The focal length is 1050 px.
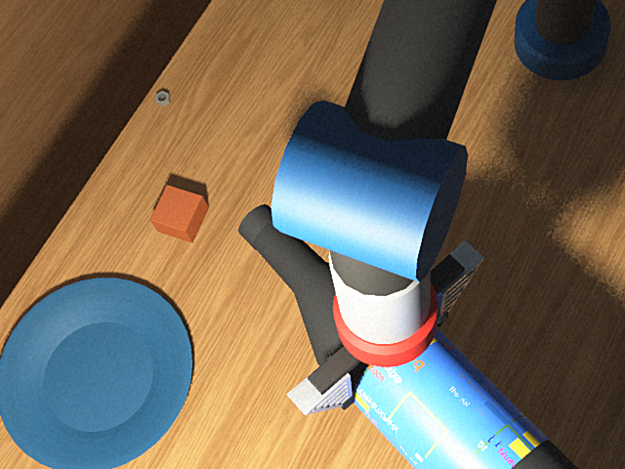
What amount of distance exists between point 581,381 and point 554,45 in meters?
0.308

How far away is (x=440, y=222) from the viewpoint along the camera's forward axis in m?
0.490

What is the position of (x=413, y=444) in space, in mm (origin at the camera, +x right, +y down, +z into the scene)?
(65, 134, 673)

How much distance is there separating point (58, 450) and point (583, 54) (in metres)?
0.580

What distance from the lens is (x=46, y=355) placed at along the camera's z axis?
0.941 m

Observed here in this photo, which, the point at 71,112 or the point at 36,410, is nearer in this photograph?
the point at 36,410

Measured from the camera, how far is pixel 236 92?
3.371ft

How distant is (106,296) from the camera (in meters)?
0.947

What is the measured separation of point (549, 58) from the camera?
0.957m

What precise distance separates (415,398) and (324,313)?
0.285 feet

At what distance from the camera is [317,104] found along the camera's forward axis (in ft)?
1.611

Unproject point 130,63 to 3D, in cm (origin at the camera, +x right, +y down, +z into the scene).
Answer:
(-28.6, -26.9, 166.3)

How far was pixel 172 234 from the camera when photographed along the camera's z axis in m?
0.971

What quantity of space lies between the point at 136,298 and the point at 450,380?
365 mm

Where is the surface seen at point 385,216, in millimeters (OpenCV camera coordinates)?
(32, -8, 462)

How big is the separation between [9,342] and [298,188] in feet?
1.789

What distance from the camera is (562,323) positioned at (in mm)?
894

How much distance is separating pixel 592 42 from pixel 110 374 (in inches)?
20.67

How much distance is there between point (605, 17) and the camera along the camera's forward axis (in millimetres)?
965
